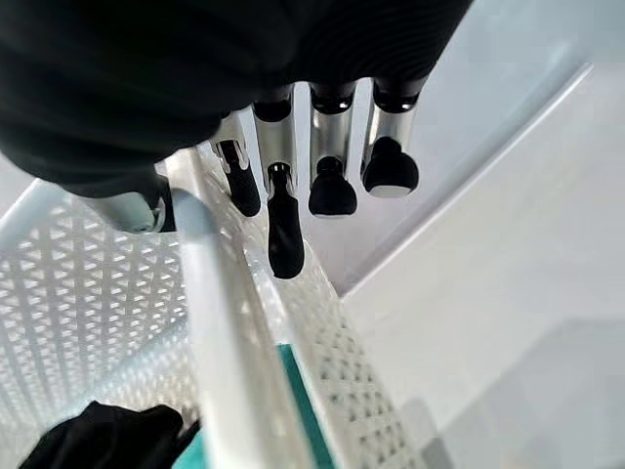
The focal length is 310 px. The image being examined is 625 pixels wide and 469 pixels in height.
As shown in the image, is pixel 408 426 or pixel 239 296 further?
pixel 408 426

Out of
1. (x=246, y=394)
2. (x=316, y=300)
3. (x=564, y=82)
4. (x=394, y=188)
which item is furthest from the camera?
(x=564, y=82)

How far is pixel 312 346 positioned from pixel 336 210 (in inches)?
2.11

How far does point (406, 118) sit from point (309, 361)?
8.7 cm

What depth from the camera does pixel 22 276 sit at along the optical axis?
0.536ft

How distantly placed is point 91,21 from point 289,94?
0.078 metres

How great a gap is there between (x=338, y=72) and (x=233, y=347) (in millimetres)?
64

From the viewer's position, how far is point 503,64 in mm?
390

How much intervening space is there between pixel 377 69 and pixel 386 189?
4.1 centimetres

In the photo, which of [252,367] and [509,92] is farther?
[509,92]

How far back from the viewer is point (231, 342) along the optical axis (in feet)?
0.229

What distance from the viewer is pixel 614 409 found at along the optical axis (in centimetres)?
14.5

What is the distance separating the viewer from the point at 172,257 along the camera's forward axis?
0.201m

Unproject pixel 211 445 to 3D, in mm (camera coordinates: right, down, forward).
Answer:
(-17, 38, 60)

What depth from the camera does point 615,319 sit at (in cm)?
17.2

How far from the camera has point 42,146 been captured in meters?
0.045

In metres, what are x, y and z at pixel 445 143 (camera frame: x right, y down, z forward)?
(0.216, -0.154, 0.450)

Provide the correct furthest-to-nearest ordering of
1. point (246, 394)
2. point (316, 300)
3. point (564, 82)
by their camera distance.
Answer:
point (564, 82) → point (316, 300) → point (246, 394)

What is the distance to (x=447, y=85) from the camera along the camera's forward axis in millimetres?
419

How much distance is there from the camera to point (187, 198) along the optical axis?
0.087m

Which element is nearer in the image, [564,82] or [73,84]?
[73,84]

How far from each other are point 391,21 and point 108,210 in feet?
0.245

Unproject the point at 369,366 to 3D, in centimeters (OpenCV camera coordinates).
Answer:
(4.2, 6.8, 17.7)
